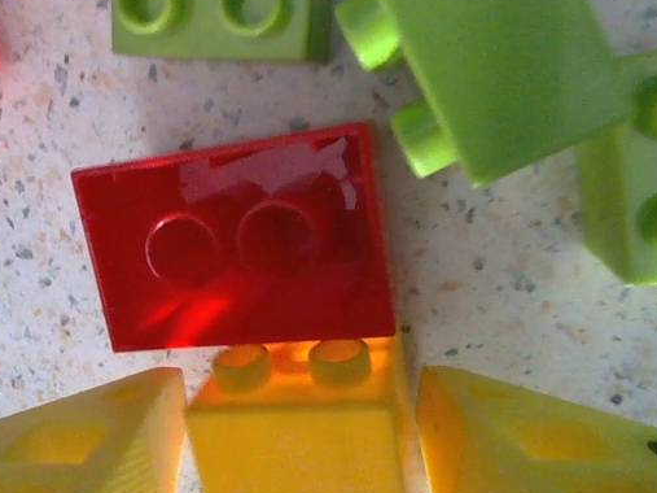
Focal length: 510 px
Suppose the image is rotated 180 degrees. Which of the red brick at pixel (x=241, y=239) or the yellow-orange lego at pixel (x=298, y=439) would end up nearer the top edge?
The yellow-orange lego
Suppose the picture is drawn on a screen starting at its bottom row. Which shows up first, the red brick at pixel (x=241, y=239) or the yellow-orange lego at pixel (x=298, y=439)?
The yellow-orange lego
